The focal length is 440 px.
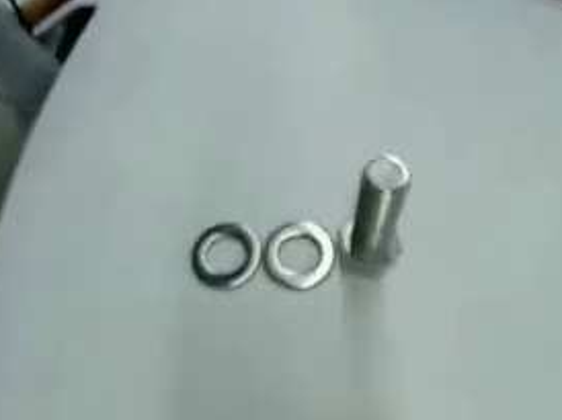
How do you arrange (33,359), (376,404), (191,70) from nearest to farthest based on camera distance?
1. (376,404)
2. (33,359)
3. (191,70)

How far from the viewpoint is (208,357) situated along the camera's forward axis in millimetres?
194

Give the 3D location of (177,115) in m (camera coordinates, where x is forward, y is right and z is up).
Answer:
(0.278, -0.069, 0.063)

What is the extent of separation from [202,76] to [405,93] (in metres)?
0.139

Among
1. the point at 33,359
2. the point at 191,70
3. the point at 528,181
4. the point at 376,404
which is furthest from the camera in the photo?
the point at 191,70

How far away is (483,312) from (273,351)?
105mm

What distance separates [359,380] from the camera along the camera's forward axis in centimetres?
18.2

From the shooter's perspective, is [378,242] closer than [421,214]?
Yes

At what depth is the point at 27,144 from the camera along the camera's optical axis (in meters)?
0.287

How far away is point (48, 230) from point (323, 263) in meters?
0.169

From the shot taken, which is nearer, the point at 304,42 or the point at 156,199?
the point at 156,199

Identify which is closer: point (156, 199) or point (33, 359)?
point (33, 359)

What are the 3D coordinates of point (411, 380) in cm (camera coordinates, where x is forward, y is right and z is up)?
(18.0, 5.8, -7.7)

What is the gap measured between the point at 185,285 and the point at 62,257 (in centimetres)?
8.3

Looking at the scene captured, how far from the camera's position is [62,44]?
2.096 ft

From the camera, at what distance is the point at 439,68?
0.290 m

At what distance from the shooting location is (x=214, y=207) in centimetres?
23.7

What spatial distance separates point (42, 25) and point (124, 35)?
0.452 m

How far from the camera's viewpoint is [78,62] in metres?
0.330

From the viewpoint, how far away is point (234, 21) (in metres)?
0.333

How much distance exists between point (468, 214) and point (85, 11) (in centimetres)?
66.1

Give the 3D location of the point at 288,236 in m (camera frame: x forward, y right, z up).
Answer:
(0.223, 0.004, -0.014)

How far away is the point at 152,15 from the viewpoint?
1.160 ft
